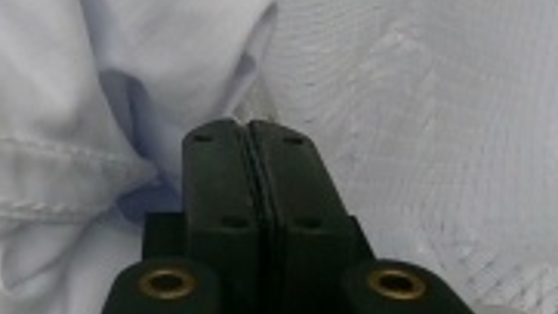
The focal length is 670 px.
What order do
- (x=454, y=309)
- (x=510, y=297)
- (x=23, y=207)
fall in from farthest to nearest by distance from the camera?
1. (x=510, y=297)
2. (x=23, y=207)
3. (x=454, y=309)

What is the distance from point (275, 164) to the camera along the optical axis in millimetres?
96

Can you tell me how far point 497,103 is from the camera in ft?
0.89

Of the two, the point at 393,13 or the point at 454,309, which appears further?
the point at 393,13

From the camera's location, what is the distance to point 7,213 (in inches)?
4.43

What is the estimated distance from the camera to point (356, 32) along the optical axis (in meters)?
0.27

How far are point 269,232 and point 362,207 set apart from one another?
16.1cm

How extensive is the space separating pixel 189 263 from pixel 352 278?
18mm

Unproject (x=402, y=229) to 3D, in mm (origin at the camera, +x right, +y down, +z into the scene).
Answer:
(42, 25, 242)

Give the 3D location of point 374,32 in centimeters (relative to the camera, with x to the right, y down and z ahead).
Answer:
(3.7, -5.0, 27.4)

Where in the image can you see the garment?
(72, 47)

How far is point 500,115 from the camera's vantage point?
0.27 m

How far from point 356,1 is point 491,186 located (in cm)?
9.0

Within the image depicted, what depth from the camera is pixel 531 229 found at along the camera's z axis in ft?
0.82

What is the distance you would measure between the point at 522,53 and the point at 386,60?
57 millimetres

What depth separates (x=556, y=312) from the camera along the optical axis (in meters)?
0.24

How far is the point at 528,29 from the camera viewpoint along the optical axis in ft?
0.95
